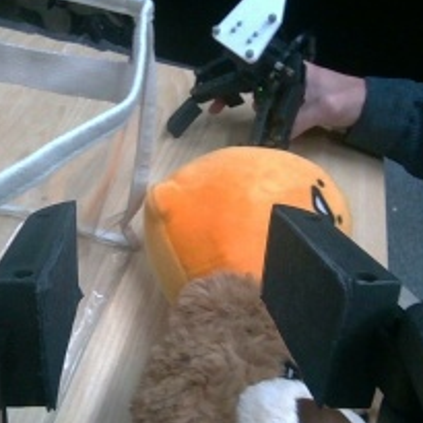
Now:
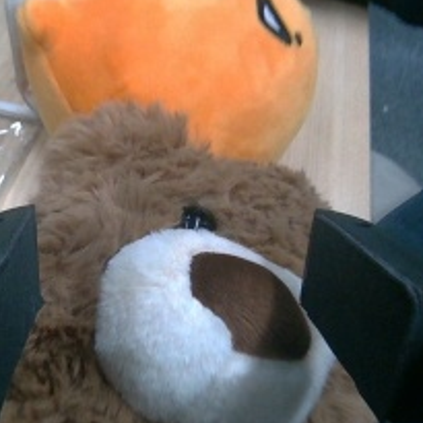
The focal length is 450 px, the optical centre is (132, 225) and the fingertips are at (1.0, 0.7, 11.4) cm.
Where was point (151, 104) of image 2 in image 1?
[246, 275]
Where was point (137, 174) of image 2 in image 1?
[248, 333]
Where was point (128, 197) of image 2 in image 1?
[248, 353]
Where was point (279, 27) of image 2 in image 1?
[327, 212]
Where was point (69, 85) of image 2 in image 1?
[181, 248]
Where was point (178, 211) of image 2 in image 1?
[281, 366]
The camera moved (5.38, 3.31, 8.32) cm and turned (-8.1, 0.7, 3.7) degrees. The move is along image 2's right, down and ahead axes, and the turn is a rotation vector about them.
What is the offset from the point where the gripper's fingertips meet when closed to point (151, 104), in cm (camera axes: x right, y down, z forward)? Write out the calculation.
Match in image 1: (246, 275)
Lens distortion: small
Without the rotation = (246, 275) rotated by (8.1, -0.7, -3.7) degrees = (241, 204)
Disparity in y = 204 - 104 = 100 px
Pixels from centre = 204 - 225 = -21 px
Depth = (focal length × move down - pixels from centre × move ahead) / disparity = (450 × 3.31 - (-21) × 8.32) / 100 = (1489.5 - (-174.72)) / 100 = 1664.22 / 100 = 16.6 cm
Right of the camera = (x - centre x) × depth / focal length = (151 - 132) × 16.6 / 450 = 0.7 cm
Down from the camera = (y - centre y) × depth / focal length = (104 - 225) × 16.6 / 450 = -4.5 cm
From the fingertips = (right, down, depth) - fingertips = (0.7, -4.5, 16.6) - (1.0, 0.7, 11.4) = (-0.3, -5.2, 5.2) cm
If I closed now, would that point be between the fingertips? no
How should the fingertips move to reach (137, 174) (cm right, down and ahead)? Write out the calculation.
Match in image 1: (248, 333)
Lens distortion: small
Without the rotation = (248, 333) rotated by (8.1, -0.7, -3.7) degrees = (244, 260)
Disparity in x = 244 - 137 = 107 px
Pixels from centre = 244 - 132 = 112 px
Depth = (focal length × move right - pixels from centre × move ahead) / disparity = (450 × 5.38 - 112 × 8.32) / 107 = (2421 - 931.84) / 107 = 1489.16 / 107 = 13.9 cm
Right of the camera = (x - centre x) × depth / focal length = (137 - 132) × 13.9 / 450 = 0.2 cm
Down from the camera = (y - centre y) × depth / focal length = (174 - 225) × 13.9 / 450 = -1.6 cm
From the fingertips = (right, down, depth) - fingertips = (0.2, -1.6, 13.9) - (1.0, 0.7, 11.4) = (-0.8, -2.3, 2.5) cm
If I closed now, would that point be between the fingertips? no
